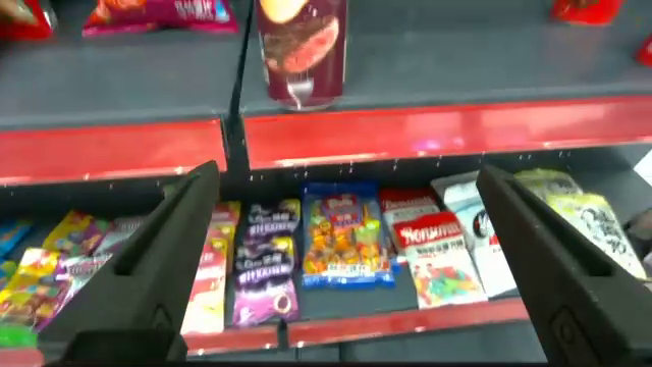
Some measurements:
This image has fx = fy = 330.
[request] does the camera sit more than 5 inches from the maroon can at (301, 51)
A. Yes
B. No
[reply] A.
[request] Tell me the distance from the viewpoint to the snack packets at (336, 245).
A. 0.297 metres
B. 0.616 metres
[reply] B.
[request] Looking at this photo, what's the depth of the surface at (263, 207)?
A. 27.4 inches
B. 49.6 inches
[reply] A.
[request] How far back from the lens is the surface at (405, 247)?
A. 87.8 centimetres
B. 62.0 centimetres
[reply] B.
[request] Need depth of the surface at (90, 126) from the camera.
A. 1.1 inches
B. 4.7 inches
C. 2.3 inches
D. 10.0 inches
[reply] D.
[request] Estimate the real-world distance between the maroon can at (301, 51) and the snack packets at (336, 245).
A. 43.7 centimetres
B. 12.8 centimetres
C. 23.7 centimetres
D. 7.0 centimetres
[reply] A.
